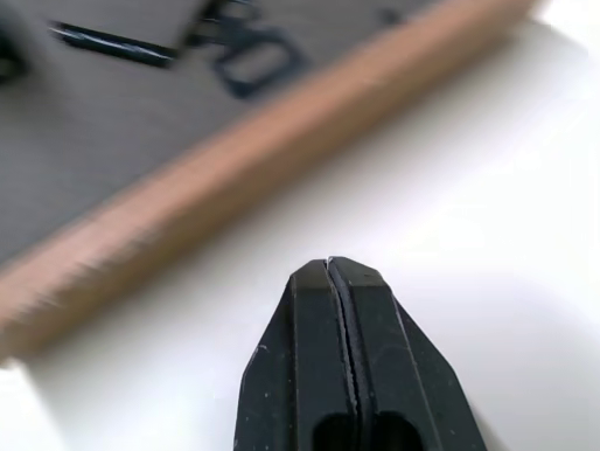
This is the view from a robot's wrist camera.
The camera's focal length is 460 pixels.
Query: Could you tell me how far apart pixel 326,375 and pixel 36,180 really are?
Result: ~80 mm
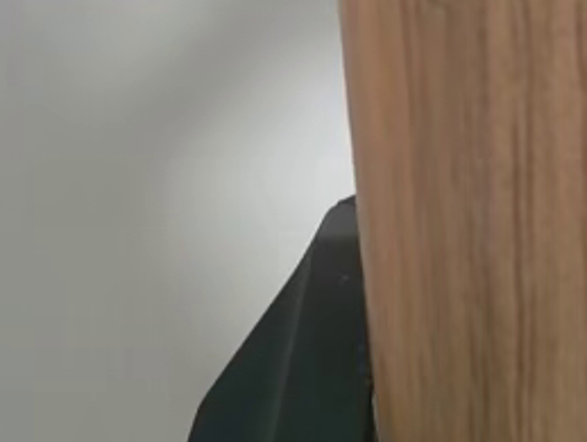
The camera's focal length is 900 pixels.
Query: Could you tell me how far apart pixel 520,284 and pixel 574,404 really are?
Result: ~9 mm
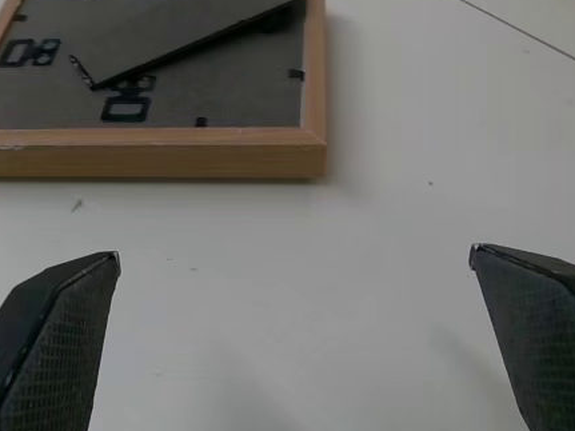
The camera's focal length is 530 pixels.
Query: Could you tell me how far apart pixel 256,216 and pixel 238,151 really are?
Result: ~25 mm
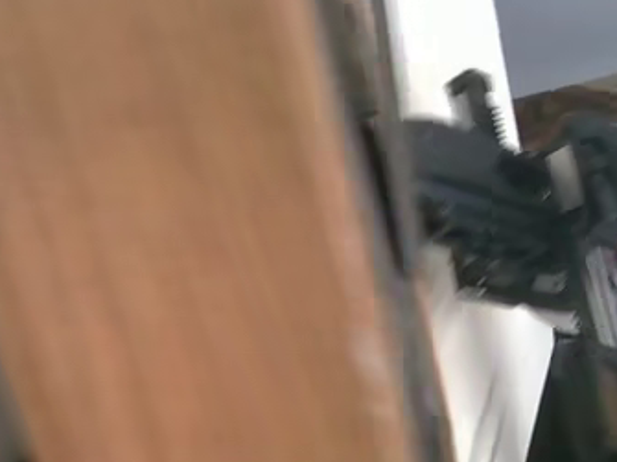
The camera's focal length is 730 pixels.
Query: Could you tell me how far apart pixel 39,102 and pixel 476,284 really are?
Result: ~183 mm
